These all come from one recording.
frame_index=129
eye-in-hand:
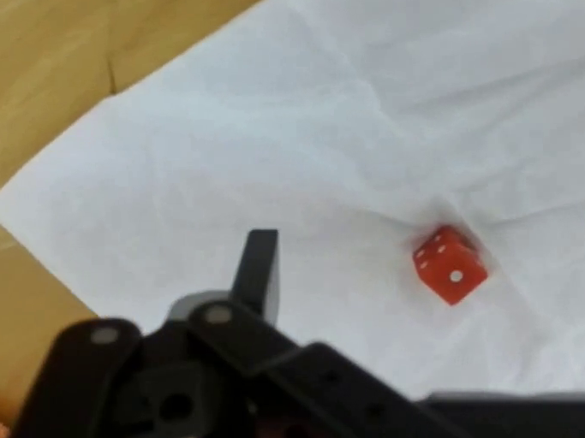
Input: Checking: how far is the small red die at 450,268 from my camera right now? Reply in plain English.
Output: Looks like 0.182 meters.
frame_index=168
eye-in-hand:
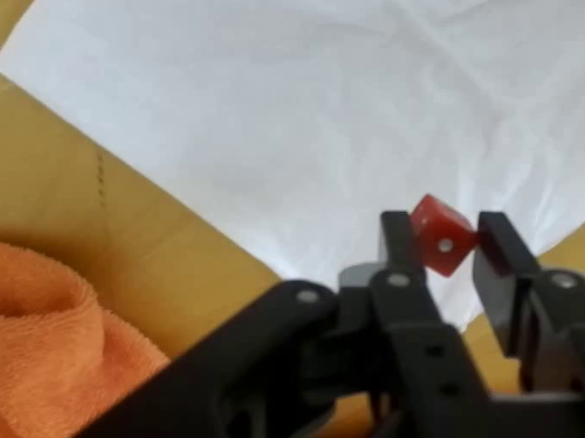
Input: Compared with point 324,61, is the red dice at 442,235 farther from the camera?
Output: nope
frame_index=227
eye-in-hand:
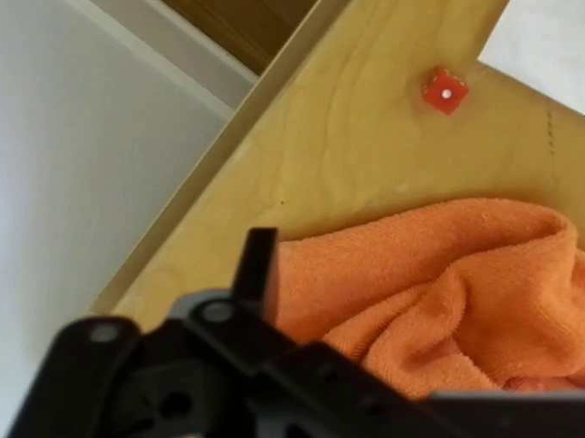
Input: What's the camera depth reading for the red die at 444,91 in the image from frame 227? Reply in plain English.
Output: 0.272 meters.
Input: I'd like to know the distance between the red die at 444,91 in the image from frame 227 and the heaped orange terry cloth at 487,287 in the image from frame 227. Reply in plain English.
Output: 0.092 meters
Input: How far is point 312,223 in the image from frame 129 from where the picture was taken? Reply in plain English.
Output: Roughly 0.189 meters.
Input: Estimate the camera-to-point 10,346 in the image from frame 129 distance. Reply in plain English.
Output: Its depth is about 0.211 meters.
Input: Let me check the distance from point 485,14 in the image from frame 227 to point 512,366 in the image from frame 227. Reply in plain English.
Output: About 0.159 meters.
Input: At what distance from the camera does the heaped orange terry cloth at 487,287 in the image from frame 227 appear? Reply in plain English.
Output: 0.287 meters or so.
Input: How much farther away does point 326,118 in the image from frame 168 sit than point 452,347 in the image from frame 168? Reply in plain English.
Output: It's 0.126 meters farther away.
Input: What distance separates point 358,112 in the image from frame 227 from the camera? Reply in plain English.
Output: Around 0.294 meters.
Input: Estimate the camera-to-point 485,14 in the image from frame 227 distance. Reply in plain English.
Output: About 0.265 meters.
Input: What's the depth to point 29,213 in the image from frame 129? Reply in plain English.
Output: About 0.191 meters.
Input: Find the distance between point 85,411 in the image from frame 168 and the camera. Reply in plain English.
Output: It's 0.230 meters away.
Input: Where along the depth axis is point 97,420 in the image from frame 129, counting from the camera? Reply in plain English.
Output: 0.091 meters from the camera.
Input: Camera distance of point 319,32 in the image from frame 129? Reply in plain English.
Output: Estimated at 0.168 meters.
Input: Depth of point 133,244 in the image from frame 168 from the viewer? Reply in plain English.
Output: Approximately 0.248 meters.
